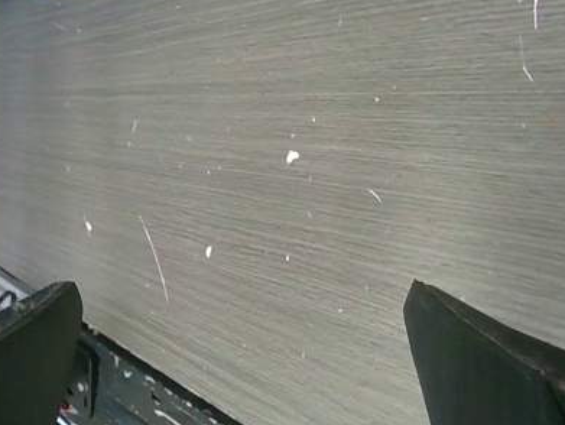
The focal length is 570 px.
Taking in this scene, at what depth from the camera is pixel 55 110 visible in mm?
585

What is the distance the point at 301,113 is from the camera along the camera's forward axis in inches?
13.52

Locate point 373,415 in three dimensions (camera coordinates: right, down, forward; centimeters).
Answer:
(5.1, 11.3, 31.7)

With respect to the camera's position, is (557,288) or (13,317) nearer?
(13,317)

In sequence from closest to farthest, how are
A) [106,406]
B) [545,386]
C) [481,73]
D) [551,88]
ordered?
[545,386]
[551,88]
[481,73]
[106,406]

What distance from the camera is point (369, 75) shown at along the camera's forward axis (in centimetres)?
30.8

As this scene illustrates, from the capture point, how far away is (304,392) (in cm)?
35.3

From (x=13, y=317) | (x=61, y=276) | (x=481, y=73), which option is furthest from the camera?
(x=61, y=276)

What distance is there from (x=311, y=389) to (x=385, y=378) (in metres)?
0.058

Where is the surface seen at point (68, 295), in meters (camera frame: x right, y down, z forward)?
(-0.054, 0.021, 0.139)

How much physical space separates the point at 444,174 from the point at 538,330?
0.082m

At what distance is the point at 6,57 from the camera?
67.8 centimetres

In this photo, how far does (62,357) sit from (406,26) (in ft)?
0.765

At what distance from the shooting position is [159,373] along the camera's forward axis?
18.76 inches

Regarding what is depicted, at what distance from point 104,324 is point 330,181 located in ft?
1.019

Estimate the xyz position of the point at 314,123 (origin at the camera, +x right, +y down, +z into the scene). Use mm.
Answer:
(18, -52, 336)

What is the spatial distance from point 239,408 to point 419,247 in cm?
19.0

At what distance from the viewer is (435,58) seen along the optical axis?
0.920 feet

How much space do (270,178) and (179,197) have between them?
0.330 feet

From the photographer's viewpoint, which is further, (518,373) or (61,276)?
(61,276)

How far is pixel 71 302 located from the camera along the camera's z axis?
14.1 cm

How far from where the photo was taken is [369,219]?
31.3cm
